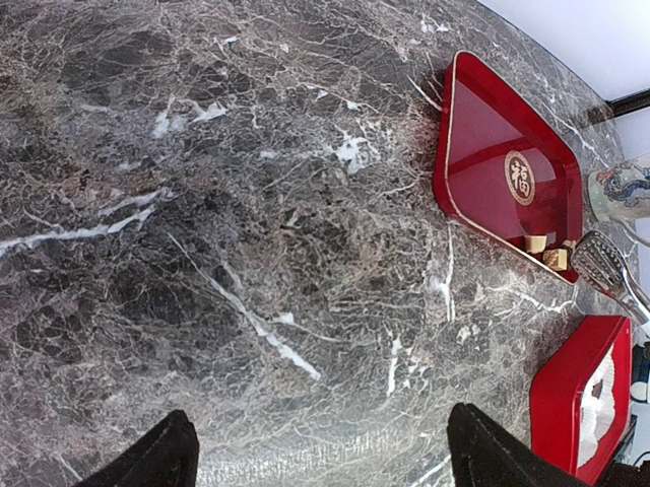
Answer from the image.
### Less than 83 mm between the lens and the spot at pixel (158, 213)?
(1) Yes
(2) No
2

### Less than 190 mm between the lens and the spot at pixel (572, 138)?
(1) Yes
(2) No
2

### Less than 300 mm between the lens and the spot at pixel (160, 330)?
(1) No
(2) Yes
2

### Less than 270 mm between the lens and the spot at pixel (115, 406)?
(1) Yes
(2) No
1

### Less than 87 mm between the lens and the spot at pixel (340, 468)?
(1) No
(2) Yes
1

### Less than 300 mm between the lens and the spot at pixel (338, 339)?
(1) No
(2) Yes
2

